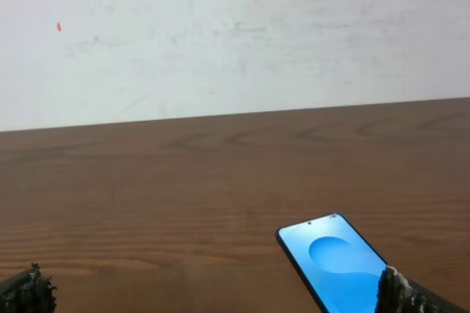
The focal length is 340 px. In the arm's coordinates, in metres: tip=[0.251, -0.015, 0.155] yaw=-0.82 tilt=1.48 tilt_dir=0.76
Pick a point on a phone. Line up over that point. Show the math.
Phone: pixel (339, 265)
Where the gripper would land: below the picture
Error right in the picture ≈ 0.099 m
Error up in the picture ≈ 0.153 m
Picture right, in the arm's axes = (cos(yaw), sin(yaw)) = (cos(-0.82), sin(-0.82)) = (0.682, -0.731)
Picture up, in the arm's axes = (-sin(yaw), cos(yaw)) = (0.731, 0.682)
Move = error right * picture right + error up * picture up = 0.099 * (0.682, -0.731) + 0.153 * (0.731, 0.682) = (0.179, 0.032) m
New position = tip + move = (0.251, -0.015) + (0.179, 0.032) = (0.430, 0.017) m
Length of the move = sqrt(0.179^2 + 0.032^2) = 0.182 m
Lined up already (within 0.02 m)? 0.182 >= 0.02, so no
